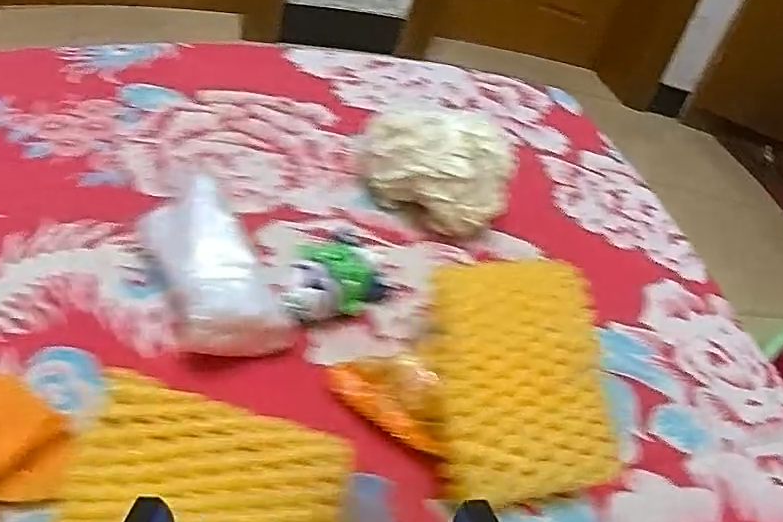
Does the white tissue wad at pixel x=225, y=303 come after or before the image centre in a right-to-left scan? After.
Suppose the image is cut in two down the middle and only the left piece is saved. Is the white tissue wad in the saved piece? Yes.
